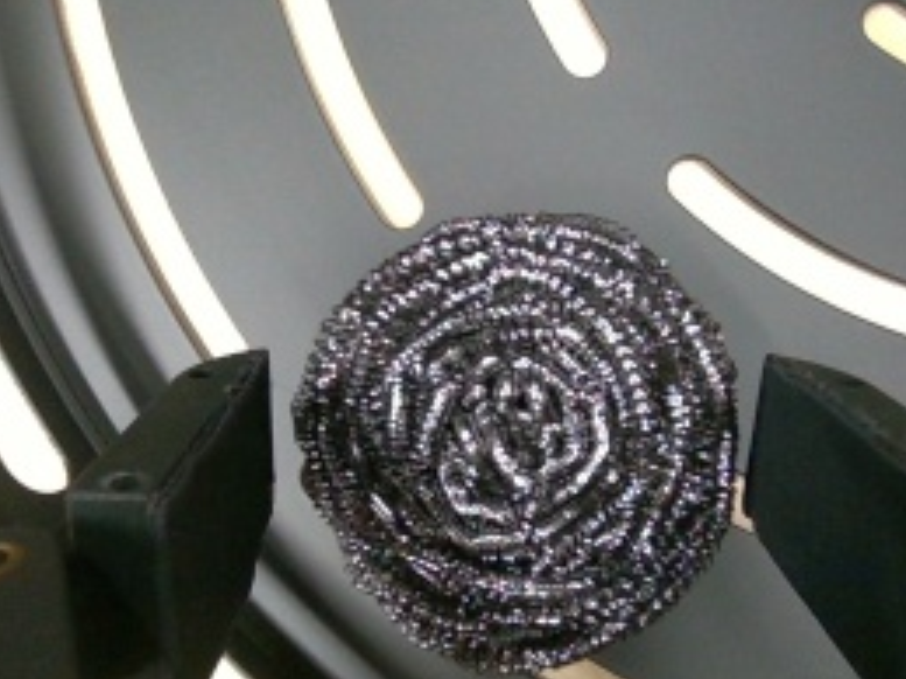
### Give your best guess for how wide the round steel-wool scourer at [515, 397] is. Tell me briefly.
I'd put it at 4.6 cm.

